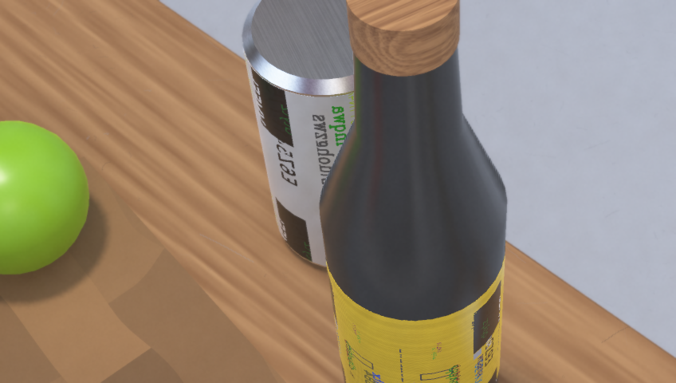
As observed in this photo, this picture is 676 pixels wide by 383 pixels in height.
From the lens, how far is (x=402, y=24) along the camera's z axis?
12.95 inches

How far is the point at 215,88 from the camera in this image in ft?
2.078

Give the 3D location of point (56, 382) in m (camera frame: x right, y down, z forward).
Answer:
(-0.118, 0.080, 0.538)

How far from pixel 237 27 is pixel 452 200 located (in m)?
1.306

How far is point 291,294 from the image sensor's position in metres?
0.557

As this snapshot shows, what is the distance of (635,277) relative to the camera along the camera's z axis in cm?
138.4

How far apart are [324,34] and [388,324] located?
12.2 cm

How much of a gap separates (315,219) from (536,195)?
3.141 feet

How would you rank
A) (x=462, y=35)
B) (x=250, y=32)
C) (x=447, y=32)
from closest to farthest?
1. (x=447, y=32)
2. (x=250, y=32)
3. (x=462, y=35)

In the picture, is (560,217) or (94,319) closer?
(94,319)

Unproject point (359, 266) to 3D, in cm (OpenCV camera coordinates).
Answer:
(0.7, 2.3, 39.6)

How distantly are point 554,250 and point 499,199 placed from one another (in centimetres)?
103.2

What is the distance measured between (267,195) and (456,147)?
228 millimetres

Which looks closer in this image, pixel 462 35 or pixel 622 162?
pixel 622 162

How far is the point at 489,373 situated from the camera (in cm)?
46.3

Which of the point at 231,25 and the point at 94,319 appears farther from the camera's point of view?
the point at 231,25

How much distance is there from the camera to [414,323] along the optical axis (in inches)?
16.20

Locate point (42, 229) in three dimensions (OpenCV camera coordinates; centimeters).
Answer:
(-12.3, 1.6, 53.6)

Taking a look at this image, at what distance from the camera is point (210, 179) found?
599mm

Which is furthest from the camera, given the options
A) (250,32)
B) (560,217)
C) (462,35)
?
(462,35)

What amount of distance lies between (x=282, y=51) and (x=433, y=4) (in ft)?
0.497

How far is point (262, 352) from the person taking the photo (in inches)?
21.29

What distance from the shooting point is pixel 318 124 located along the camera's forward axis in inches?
18.94
